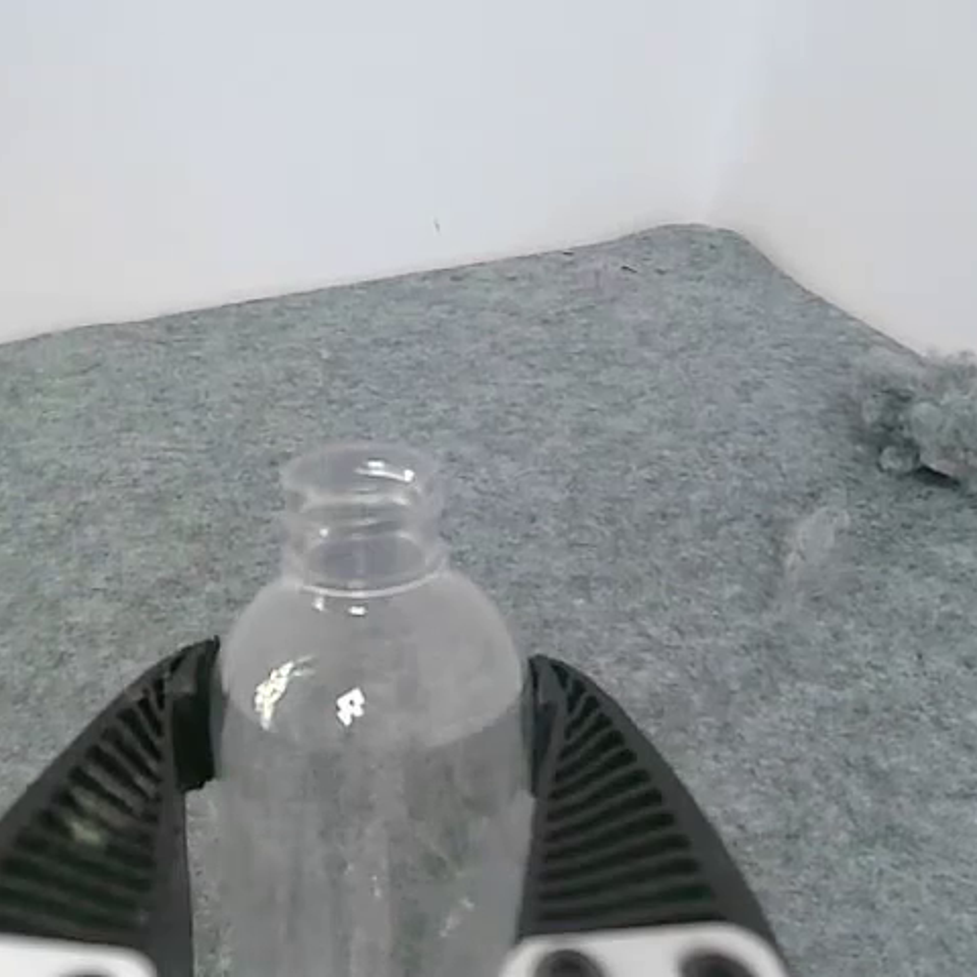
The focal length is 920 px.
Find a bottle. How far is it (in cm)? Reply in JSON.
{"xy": [373, 703], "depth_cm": 11.7}
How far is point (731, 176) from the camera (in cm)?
52.0
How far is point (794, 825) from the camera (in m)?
0.247
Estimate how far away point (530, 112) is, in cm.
46.7
